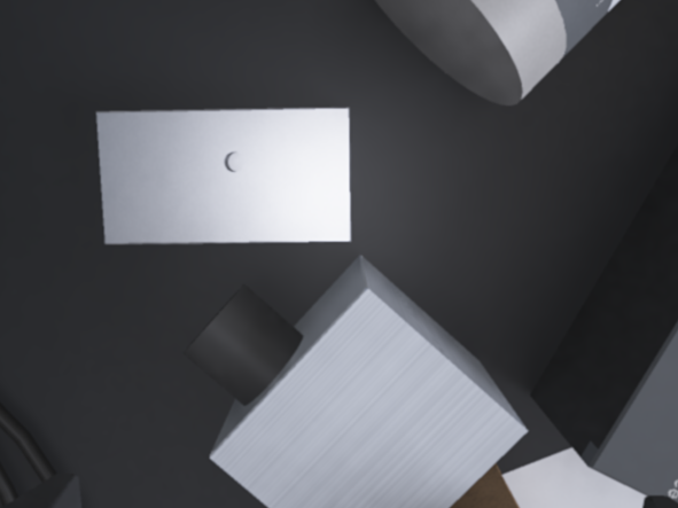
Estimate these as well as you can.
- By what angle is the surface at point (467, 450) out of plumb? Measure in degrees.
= 90
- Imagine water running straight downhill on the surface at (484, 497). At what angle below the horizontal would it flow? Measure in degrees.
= 90
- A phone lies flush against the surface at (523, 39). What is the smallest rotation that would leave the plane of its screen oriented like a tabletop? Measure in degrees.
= 40
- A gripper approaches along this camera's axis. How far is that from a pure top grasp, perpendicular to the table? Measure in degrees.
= 9
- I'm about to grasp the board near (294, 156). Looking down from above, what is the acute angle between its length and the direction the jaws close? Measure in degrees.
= 2
